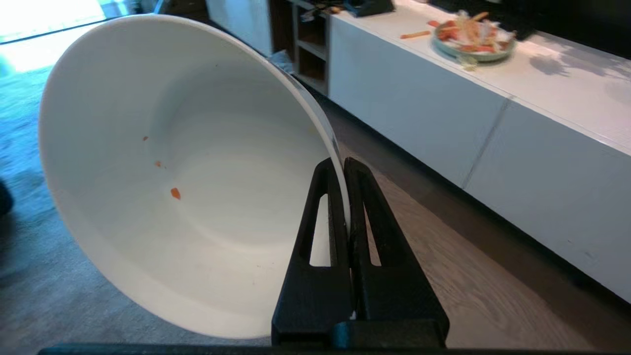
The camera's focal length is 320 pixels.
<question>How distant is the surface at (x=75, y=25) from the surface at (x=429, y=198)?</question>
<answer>About 227.0 centimeters.</answer>
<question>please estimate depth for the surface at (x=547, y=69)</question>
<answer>Its depth is about 74.1 centimeters.</answer>
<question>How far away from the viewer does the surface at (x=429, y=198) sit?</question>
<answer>About 100.6 centimeters.</answer>
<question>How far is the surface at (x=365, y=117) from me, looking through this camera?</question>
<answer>Around 108.5 centimeters.</answer>
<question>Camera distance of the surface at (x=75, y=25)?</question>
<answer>Roughly 191.1 centimeters.</answer>
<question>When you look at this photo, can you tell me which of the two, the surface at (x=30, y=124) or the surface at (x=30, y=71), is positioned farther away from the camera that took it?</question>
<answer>I'd go with the surface at (x=30, y=71).</answer>
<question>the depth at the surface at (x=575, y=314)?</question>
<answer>I'd estimate 77.1 centimeters.</answer>
